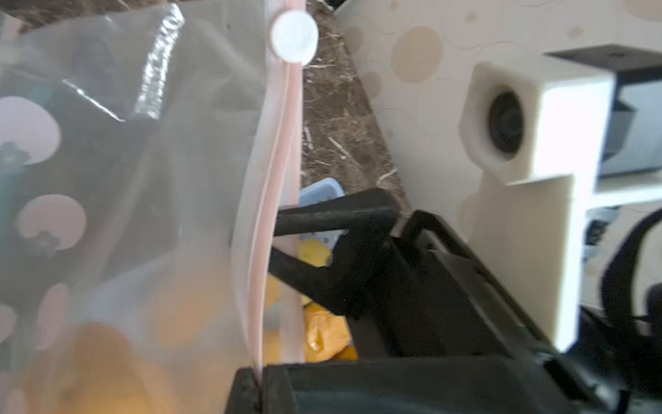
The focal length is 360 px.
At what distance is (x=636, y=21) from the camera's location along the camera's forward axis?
60.9 cm

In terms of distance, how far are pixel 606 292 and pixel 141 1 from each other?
0.50 metres

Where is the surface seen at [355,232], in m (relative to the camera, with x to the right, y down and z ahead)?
(0.010, 0.011, 0.181)

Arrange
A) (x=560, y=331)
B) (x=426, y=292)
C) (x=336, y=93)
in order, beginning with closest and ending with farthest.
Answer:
(x=560, y=331) → (x=426, y=292) → (x=336, y=93)

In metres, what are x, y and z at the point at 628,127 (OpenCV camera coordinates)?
(0.075, -0.020, 0.112)

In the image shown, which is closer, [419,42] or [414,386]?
[414,386]

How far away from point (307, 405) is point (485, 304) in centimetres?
7.3

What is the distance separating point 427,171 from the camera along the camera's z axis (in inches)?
31.83

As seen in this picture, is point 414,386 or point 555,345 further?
point 555,345

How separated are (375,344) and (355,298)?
0.085ft

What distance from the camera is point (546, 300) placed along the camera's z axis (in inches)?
5.27

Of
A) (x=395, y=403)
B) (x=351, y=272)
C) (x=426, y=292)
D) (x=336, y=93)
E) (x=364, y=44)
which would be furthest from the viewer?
(x=364, y=44)

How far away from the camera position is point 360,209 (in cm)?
17.4

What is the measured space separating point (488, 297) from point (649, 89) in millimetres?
73

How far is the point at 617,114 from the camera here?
0.11m

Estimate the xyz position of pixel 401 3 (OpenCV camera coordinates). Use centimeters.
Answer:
(14.0, -39.9, 77.8)

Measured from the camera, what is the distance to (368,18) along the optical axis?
82.2 centimetres

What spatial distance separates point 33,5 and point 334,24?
577 mm

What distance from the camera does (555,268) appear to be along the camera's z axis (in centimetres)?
12.8

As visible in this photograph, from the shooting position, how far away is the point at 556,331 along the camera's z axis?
0.438ft

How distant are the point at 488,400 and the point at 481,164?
6.7 cm

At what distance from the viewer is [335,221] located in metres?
0.17

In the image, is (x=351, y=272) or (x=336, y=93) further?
(x=336, y=93)
